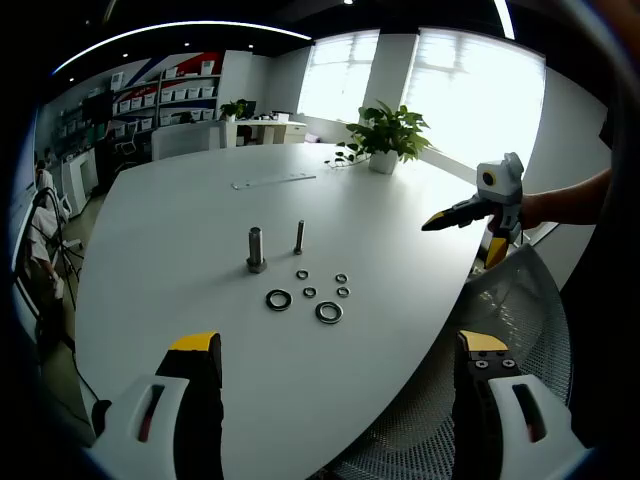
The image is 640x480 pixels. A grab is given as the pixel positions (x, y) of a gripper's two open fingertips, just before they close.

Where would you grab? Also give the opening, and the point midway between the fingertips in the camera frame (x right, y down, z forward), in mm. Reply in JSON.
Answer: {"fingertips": [[245, 248], [267, 250]], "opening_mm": 33, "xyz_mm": [-109, 7, 292]}

